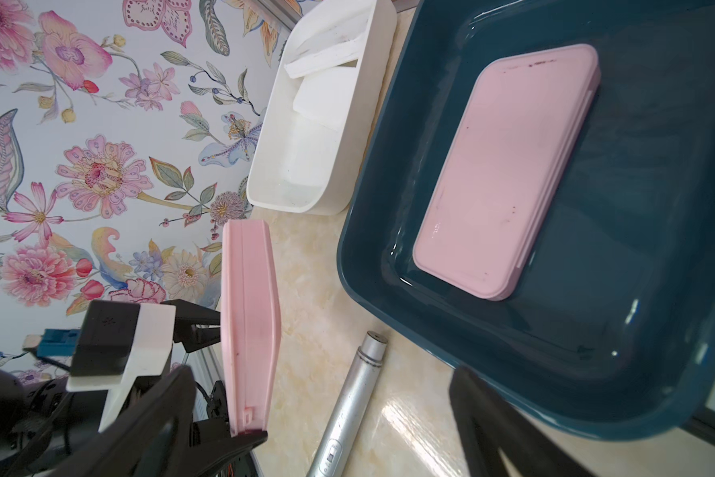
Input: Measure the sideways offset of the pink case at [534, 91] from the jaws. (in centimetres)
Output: Right by 17.1 centimetres.
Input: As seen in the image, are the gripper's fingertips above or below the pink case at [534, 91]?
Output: Below.
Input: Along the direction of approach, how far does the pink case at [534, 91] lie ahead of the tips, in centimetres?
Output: About 18.4 centimetres.
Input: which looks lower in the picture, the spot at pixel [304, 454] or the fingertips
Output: The spot at pixel [304, 454].
